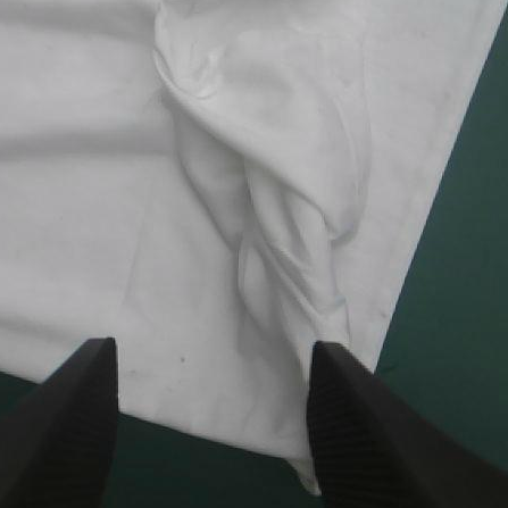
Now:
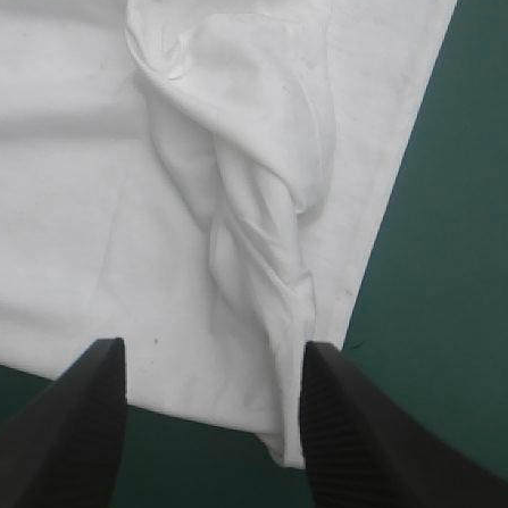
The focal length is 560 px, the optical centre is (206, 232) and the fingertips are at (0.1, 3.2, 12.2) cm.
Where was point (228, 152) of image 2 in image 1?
[259, 175]
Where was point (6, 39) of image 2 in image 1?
[29, 52]
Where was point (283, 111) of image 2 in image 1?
[317, 135]
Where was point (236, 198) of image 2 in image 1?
[267, 222]
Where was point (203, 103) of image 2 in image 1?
[233, 125]
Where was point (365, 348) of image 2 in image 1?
[400, 370]
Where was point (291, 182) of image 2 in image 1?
[325, 208]
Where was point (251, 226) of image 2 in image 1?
[283, 252]
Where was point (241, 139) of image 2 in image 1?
[272, 163]
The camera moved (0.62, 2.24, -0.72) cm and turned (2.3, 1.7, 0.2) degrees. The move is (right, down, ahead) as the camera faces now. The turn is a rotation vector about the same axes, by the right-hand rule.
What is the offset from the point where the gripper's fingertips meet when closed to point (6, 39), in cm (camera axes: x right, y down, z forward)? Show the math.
Same point in image 1: (29, 52)
Lens distortion: small
With the camera's turn undone = (29, 52) rotated by (-2.3, -1.7, -0.2) degrees = (12, 76)
Disparity in y = 76 − 39 = 37 px
Pixels from centre = 76 − 232 = -156 px
Depth = (focal length × move down − pixels from centre × move ahead) ÷ disparity = (560 × 2.24 − (-156) × (-0.72)) ÷ 37 = (1254.4 − 112.32) ÷ 37 = 1142.08 ÷ 37 = 30.9 cm
Right of the camera ≈ -10.9 cm
Down from the camera ≈ -10.5 cm
From the fingertips = (right, down, depth) − fingertips = (-10.9, -10.5, 30.9) − (0.1, 3.2, 12.2) = (-11.0, -13.7, 18.7) cm
Would the fingertips close on that exact spot? no
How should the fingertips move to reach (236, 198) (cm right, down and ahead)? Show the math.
Same point in image 1: (267, 222)
Lens distortion: small
With the camera's turn undone = (267, 222) rotated by (-2.3, -1.7, -0.2) degrees = (250, 244)
Disparity in y = 244 − 198 = 46 px
Pixels from centre = 244 − 232 = 12 px
Depth = (focal length × move down − pixels from centre × move ahead) ÷ disparity = (560 × 2.24 − 12 × (-0.72)) ÷ 46 = (1254.4 − (-8.64)) ÷ 46 = 1263.04 ÷ 46 = 27.5 cm
Right of the camera = (x − centre x) × depth ÷ focal length = (236 − 206) × 27.5 ÷ 560 = 1.5 cm
Down from the camera = (y − centre y) × depth ÷ focal length = (198 − 232) × 27.5 ÷ 560 = -1.7 cm
From the fingertips = (right, down, depth) − fingertips = (1.5, -1.7, 27.5) − (0.1, 3.2, 12.2) = (1.4, -4.9, 15.3) cm
Would the fingertips close on that exact spot? no
